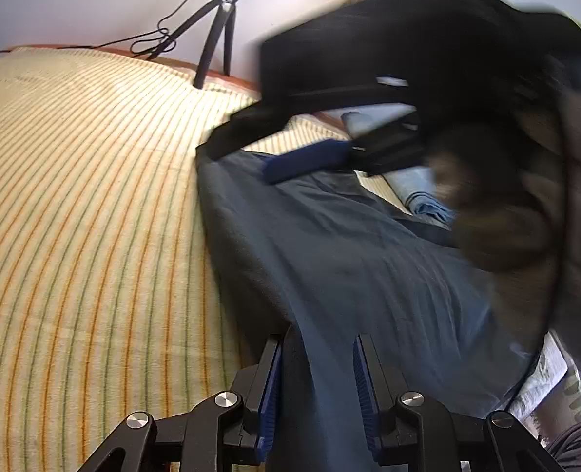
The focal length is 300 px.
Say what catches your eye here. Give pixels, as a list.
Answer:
- striped bed [60,234]

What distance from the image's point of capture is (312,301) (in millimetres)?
198

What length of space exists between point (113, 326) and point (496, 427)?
0.548 ft

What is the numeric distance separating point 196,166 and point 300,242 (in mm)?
119

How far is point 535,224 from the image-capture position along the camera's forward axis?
7.9 cm

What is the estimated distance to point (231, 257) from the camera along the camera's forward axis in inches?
6.62

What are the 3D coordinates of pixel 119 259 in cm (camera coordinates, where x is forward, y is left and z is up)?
(16.1, 10.5, -1.2)

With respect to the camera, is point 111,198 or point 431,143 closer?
point 431,143

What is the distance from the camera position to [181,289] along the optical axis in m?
0.168

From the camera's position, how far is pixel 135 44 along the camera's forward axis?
17.76 inches

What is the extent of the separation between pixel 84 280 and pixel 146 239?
52 millimetres

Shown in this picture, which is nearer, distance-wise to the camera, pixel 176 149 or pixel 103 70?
pixel 176 149

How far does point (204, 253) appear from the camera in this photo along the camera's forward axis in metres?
0.196

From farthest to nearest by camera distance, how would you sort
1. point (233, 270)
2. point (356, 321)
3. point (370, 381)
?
point (356, 321)
point (233, 270)
point (370, 381)

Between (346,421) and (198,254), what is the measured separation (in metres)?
0.140

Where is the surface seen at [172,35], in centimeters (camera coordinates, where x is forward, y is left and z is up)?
(42.3, 22.3, 36.4)

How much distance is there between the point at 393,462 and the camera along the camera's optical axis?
5.8 centimetres

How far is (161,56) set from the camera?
0.488 metres
